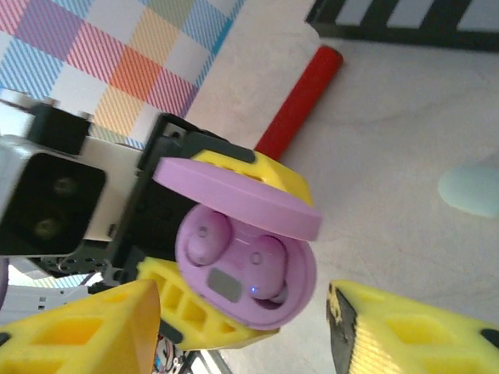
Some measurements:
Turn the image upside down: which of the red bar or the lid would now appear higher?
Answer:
the lid
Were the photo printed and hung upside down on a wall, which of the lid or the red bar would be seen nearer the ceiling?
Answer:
the lid
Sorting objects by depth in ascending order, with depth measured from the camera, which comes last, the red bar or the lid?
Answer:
the red bar
